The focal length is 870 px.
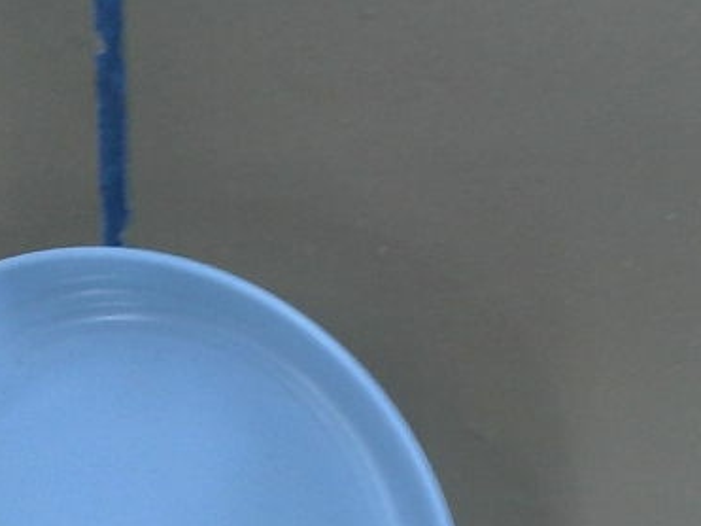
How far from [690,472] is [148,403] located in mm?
157

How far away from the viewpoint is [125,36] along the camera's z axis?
0.880ft

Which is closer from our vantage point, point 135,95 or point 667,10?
point 667,10

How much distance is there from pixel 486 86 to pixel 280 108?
0.061 m

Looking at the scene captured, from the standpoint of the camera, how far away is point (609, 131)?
245mm

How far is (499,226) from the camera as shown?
250 mm

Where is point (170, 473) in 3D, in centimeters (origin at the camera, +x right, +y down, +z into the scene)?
(-5.3, 6.2, 26.3)

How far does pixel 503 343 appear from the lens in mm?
250

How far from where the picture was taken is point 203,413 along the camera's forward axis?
26.1cm

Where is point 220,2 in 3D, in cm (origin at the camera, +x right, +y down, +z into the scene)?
(-3.9, -7.8, 26.3)

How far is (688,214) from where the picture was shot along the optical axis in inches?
9.51

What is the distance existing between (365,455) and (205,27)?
0.135 m

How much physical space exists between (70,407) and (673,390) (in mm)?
177

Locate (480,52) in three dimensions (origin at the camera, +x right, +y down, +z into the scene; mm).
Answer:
(38, -61, 250)

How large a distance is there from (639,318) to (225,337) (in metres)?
0.118

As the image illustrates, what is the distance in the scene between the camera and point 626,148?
24.4 centimetres

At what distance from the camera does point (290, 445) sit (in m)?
0.256

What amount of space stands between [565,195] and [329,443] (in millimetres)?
98

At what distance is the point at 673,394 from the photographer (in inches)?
9.56

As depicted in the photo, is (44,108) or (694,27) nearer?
(694,27)

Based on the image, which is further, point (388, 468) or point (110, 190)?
point (110, 190)
